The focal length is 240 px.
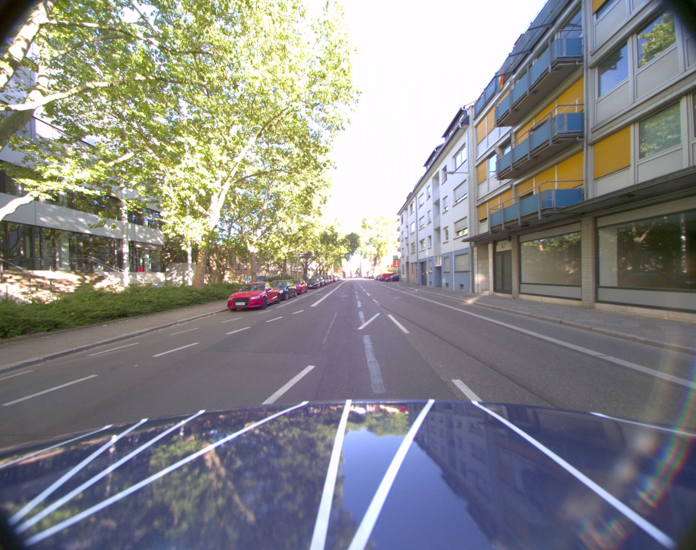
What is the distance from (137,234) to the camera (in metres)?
24.5

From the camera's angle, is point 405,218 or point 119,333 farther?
point 405,218

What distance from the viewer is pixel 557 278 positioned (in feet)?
41.9

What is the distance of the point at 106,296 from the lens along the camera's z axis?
395 inches

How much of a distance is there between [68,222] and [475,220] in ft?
98.8

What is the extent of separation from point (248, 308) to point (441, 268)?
2058 cm

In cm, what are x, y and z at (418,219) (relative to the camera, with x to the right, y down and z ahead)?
(907, -771, 3214)

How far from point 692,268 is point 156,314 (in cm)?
2928

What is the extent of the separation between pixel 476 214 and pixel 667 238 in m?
9.05

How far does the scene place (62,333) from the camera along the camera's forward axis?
7344mm

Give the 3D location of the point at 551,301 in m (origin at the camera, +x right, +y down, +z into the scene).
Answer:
(8.93, 1.07, 10.80)

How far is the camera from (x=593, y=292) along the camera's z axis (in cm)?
885

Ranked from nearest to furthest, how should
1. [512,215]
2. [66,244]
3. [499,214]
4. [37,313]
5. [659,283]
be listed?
[37,313] → [512,215] → [499,214] → [659,283] → [66,244]

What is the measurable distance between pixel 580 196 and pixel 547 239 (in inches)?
90.9

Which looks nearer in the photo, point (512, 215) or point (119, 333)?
point (119, 333)

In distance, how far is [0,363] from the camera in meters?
5.25

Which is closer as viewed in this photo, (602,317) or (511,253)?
(602,317)

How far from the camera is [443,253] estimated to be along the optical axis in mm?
23260

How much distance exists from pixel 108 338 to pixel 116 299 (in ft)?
14.2

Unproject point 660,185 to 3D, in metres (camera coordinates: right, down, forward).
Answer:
(7.73, -2.28, 6.07)

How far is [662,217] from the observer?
690 cm

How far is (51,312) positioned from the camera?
24.1ft

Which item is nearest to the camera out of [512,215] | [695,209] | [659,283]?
[695,209]
